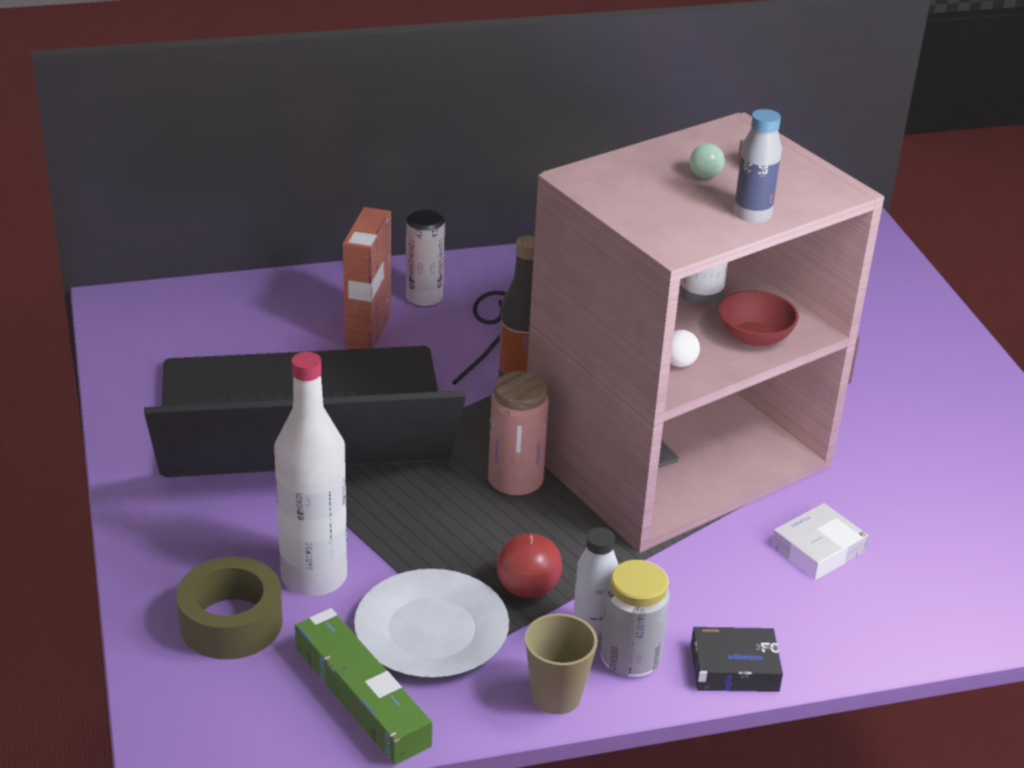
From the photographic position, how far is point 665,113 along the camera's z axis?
8.227 ft

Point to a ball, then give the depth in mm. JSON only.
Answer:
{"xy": [684, 348], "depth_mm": 1941}

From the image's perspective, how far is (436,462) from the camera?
6.995 feet

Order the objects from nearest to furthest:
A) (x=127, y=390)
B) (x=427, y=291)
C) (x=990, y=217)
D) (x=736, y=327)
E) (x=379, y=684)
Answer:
(x=379, y=684)
(x=736, y=327)
(x=127, y=390)
(x=427, y=291)
(x=990, y=217)

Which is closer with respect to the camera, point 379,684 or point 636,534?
point 379,684

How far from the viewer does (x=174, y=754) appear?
5.685ft

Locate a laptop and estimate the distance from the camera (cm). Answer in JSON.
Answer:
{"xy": [260, 423], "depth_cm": 194.1}

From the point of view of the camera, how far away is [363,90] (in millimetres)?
2362

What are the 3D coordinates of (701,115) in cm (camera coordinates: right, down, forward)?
(28.2, -39.9, 252.6)

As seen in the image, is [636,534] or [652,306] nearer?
[652,306]

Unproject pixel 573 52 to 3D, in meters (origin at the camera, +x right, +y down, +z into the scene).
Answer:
(0.087, -0.471, 2.410)

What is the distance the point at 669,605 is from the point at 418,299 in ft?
2.22

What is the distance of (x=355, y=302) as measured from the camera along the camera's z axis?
2282mm

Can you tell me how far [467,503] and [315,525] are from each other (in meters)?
0.26

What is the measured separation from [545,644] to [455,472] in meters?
0.36

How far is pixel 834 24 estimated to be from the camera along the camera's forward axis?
2.49m

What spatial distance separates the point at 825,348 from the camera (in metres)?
2.02

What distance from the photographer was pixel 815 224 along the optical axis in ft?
6.18

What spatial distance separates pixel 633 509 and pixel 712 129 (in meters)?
0.47
